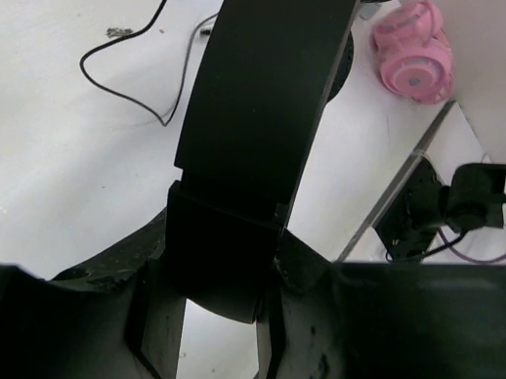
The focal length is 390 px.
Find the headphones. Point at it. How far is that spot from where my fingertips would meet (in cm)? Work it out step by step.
Where the fingertips would meet: pixel (221, 205), depth ~ 14.9 cm
Headphones: pixel (414, 52), depth ~ 57.5 cm
Forward = object depth - fingertip depth = 57.5 - 14.9 = 42.6 cm
Right of the fingertips ~ 27.4 cm
Down from the fingertips ~ -18.3 cm
Total distance = sqrt(forward**2 + right**2 + down**2) = sqrt(42.6**2 + 27.4**2 + (-18.3)**2) = 53.9 cm
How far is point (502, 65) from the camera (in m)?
0.693
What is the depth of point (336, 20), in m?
0.066
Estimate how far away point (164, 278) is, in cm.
9.1
